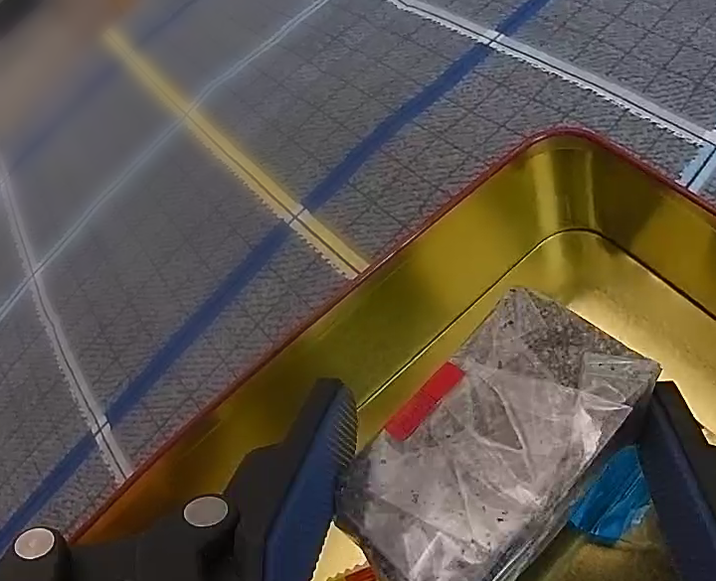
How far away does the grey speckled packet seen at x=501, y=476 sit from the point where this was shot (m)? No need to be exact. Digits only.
0.10
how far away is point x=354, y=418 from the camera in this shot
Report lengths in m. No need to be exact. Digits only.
0.12
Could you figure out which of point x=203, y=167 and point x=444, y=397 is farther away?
point x=203, y=167
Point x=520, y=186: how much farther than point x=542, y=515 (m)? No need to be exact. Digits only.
0.05
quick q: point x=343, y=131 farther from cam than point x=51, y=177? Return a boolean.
False
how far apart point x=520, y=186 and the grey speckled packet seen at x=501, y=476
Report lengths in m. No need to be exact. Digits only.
0.08
